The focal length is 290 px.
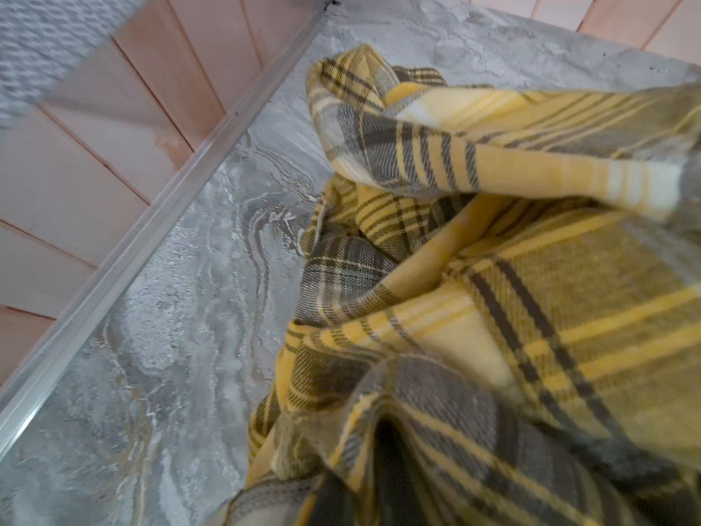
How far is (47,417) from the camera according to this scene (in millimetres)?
191

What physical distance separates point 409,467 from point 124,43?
12.42 inches

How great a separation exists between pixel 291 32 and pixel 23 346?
39.5cm

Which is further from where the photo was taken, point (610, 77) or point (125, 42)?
point (610, 77)

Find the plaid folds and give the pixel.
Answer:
[544,319]

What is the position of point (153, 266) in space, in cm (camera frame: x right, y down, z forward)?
(-14.3, 0.2, 22.4)

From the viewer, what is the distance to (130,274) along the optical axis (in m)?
0.22

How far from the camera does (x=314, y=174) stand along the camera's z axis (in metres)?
0.24

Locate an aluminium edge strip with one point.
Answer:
[135,254]

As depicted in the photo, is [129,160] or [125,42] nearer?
[125,42]

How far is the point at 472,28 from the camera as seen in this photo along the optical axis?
29.8 cm

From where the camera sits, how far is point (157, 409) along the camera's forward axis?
7.41 inches

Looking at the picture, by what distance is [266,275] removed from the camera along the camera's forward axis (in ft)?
0.71

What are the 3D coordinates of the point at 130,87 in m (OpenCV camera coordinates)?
(-0.174, -0.130, 0.247)

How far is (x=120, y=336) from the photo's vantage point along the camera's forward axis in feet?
0.68

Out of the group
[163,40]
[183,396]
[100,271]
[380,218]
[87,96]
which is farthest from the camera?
[100,271]

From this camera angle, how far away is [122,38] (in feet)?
0.76

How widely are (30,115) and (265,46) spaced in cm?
22.8
